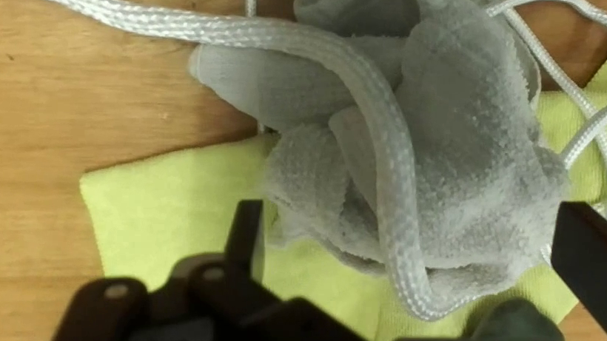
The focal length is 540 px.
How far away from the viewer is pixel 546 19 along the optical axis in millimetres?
281

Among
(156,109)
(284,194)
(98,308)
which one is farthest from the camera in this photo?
(156,109)

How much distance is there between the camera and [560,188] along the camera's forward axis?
0.20 m

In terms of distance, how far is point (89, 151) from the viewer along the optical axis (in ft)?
0.88

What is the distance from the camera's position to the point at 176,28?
238 mm

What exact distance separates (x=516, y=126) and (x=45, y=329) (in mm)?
250

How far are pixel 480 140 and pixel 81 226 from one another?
198 mm

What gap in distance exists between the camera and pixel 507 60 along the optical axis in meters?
0.20

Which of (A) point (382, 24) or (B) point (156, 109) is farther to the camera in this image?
(B) point (156, 109)

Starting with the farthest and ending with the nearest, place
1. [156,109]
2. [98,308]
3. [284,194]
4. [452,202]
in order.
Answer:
[156,109], [284,194], [452,202], [98,308]

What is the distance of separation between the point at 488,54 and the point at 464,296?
95 millimetres

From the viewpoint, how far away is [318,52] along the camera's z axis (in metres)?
0.22

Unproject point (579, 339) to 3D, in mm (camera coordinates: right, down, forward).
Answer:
(169, 103, 336)

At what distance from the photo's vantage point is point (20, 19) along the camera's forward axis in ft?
0.81

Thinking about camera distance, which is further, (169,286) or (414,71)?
(414,71)

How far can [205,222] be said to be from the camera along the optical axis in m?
0.28

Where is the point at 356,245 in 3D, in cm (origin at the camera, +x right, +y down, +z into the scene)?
(2.1, 2.9, 21.3)

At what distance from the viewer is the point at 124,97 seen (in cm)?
26.3

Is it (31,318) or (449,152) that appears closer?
(449,152)

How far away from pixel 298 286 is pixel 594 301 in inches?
6.84

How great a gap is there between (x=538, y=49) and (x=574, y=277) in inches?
6.36

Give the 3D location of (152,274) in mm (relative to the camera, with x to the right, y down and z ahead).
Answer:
(-78, 54, 285)

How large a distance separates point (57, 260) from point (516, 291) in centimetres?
23.3
